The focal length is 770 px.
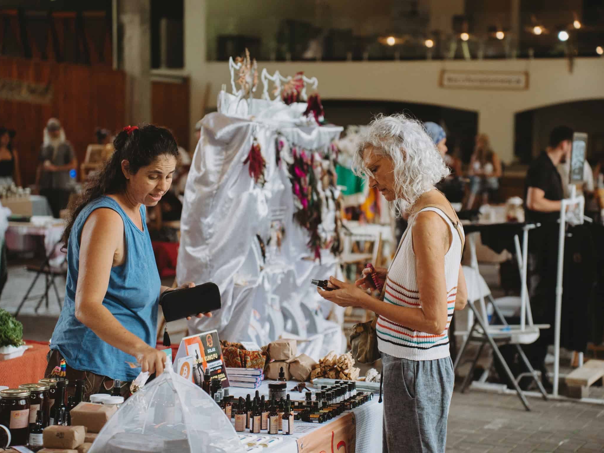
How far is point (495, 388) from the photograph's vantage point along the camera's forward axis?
5.55 metres

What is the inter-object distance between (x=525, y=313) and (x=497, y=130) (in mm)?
13898

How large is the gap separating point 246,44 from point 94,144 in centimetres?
527

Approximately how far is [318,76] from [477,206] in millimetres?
7482

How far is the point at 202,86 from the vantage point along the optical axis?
65.4 ft

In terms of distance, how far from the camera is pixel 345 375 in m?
2.92

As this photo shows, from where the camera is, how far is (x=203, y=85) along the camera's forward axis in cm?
1991

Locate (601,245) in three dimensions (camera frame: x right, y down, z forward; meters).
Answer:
(2.22, 0.14, 5.67)

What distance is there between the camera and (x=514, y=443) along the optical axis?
4.41 metres

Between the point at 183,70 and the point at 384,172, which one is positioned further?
the point at 183,70

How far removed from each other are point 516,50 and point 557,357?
1376cm

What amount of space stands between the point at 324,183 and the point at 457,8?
570 inches

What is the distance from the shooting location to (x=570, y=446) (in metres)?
4.39

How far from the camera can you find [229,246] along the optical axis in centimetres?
496

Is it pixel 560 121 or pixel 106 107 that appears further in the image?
pixel 560 121

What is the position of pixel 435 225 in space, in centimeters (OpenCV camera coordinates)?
(38, 0, 218)

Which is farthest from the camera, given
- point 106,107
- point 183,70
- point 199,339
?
point 183,70

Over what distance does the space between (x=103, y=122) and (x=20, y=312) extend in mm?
9431

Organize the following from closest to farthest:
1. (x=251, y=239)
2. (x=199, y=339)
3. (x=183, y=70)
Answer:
(x=199, y=339), (x=251, y=239), (x=183, y=70)

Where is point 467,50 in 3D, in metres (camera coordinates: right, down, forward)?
(3.91, -4.14, 18.08)

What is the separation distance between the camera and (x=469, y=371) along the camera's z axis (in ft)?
18.4

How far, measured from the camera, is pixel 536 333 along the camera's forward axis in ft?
16.6

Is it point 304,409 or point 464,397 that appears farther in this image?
point 464,397
